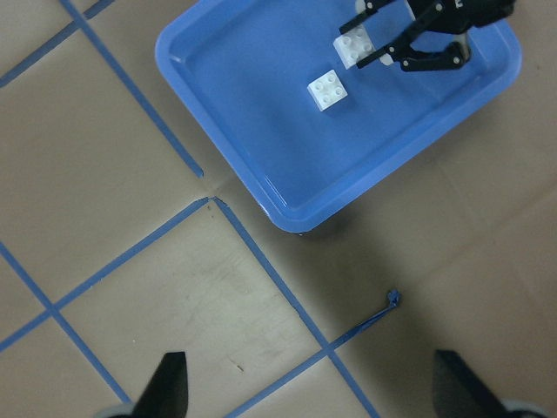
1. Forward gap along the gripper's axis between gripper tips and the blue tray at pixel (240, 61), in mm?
319 mm.
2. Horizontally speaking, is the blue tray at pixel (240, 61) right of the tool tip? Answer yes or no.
No.
